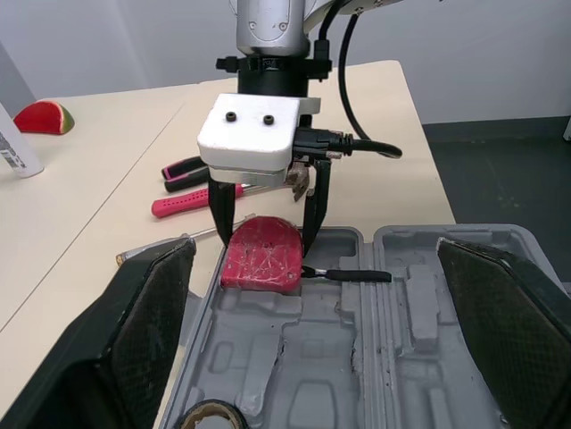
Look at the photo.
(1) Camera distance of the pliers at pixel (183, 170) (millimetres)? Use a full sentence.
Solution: From the lens, the pliers at pixel (183, 170) is about 435 mm away.
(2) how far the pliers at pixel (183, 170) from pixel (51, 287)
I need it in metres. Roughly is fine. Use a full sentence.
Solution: The Euclidean distance from the pliers at pixel (183, 170) to pixel (51, 287) measures 0.19 m.
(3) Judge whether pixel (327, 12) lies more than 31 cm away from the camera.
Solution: no
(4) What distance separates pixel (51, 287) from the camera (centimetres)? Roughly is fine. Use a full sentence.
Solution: From the lens, pixel (51, 287) is about 33 cm away.
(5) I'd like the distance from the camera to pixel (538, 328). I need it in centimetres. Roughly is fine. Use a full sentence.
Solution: Looking through the camera, pixel (538, 328) is about 6 cm away.
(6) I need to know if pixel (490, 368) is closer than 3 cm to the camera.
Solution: no
